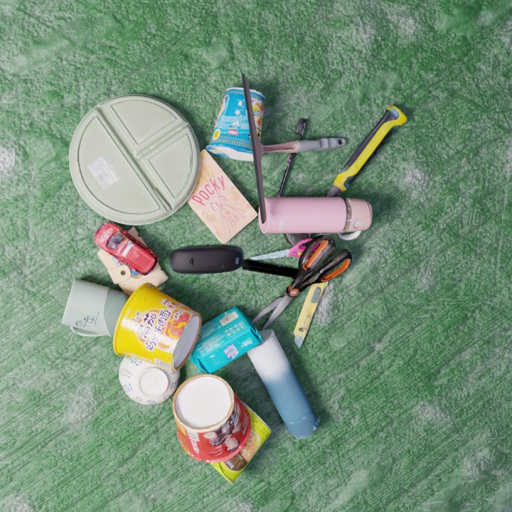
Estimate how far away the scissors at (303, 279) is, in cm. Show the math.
Opposite edges: (252, 320), (347, 250)
Physical size across the view ≈ 22.2 cm
Size in pixels = √((347 − 252)² + (320 − 250)²) = 118 px
Focal length ≈ 650 px
Distance = focal length × physical size ÷ size in pixels = 650 × 22.2 ÷ 118 = 122.3 cm
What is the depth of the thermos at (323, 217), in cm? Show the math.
Opposite edges: (263, 214), (372, 214)
Physical size across the view ≈ 19.6 cm
Size in pixels = 372 − 263 = 109 px
Distance = focal length × physical size ÷ size in pixels = 650 × 19.6 ÷ 109 = 116.9 cm
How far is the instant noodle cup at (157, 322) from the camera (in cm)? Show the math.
Opposite edges: (120, 312), (192, 349)
Physical size across the view ≈ 14.1 cm
Size in pixels = √((192 − 120)² + (349 − 312)²) = 81 px
Distance = focal length × physical size ÷ size in pixels = 650 × 14.1 ÷ 81 = 113.1 cm
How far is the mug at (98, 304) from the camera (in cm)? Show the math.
Opposite edges: (67, 301), (118, 318)
Physical size across the view ≈ 9.5 cm
Size in pixels = √((118 − 67)² + (318 − 301)²) = 54 px
Distance = focal length × physical size ÷ size in pixels = 650 × 9.5 ÷ 54 = 114.4 cm
